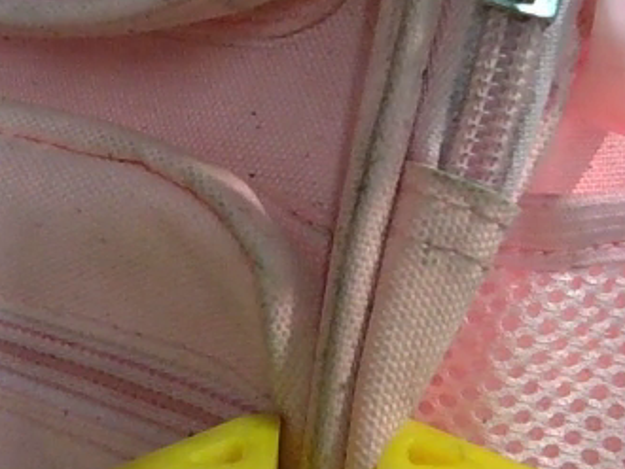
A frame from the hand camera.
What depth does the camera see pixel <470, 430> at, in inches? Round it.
The camera is 4 inches from pixel <470, 430>.
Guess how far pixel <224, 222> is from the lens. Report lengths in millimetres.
The depth is 92 millimetres.
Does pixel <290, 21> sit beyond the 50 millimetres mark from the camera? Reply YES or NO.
YES
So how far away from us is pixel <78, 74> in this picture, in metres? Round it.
It's 0.10 metres away.
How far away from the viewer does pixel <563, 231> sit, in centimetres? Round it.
Looks like 9 centimetres.
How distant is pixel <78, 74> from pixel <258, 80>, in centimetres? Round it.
3 centimetres
